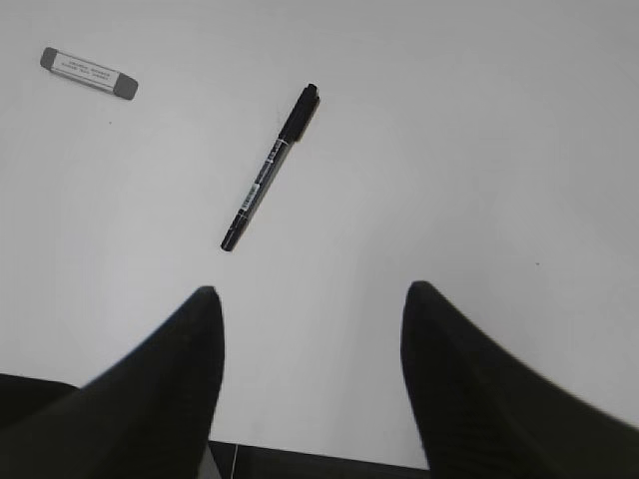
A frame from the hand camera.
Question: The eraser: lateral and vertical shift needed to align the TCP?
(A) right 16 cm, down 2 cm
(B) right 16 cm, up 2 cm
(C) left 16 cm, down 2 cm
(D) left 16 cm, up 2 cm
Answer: D

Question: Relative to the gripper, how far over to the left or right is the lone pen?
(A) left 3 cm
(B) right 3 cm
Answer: A

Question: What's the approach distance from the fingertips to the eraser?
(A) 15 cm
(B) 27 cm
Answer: B

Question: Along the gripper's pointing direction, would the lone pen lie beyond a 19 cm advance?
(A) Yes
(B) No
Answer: A

